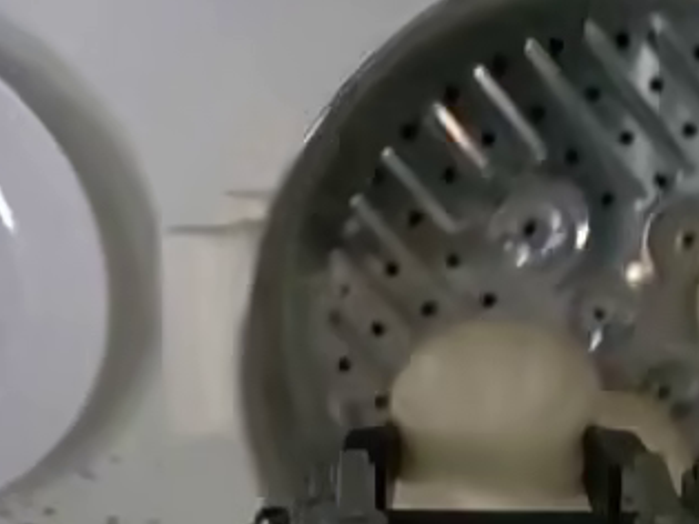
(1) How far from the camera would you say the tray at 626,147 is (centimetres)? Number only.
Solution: 30.3
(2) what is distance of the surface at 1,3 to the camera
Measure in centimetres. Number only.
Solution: 44.1
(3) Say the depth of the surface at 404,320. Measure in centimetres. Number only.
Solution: 32.9
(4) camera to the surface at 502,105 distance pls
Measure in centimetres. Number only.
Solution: 30.1
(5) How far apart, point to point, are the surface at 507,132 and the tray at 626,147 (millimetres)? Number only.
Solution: 54
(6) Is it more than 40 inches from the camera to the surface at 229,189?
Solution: No.
